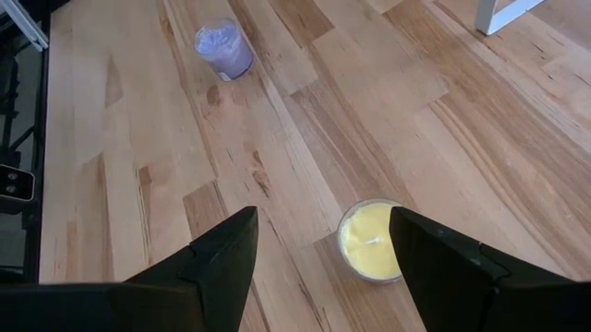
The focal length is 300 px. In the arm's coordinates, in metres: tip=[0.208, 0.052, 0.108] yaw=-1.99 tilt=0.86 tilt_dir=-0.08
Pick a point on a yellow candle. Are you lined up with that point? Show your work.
Yellow candle: pixel (369, 242)
Spot straight below the gripper: (372, 254)
Error right in the image ≈ -0.001 m
Error up in the image ≈ 0.007 m
Image right, in the arm's axes = (cos(yaw), sin(yaw)) = (cos(-1.99), sin(-1.99)) = (-0.407, -0.913)
Image up, in the arm's axes = (-sin(yaw), cos(yaw)) = (0.913, -0.407)
Move = error right × image right + error up × image up = -0.001 × (-0.407, -0.913) + 0.007 × (0.913, -0.407) = (0.007, -0.002) m
Goal = tip + move = (0.208, 0.052) + (0.007, -0.002) = (0.215, 0.050) m
Distance to move = √(0.007² + (-0.002)²) = 0.007 m
Lined up (within 0.02 m)? 0.007 < 0.02, so yes
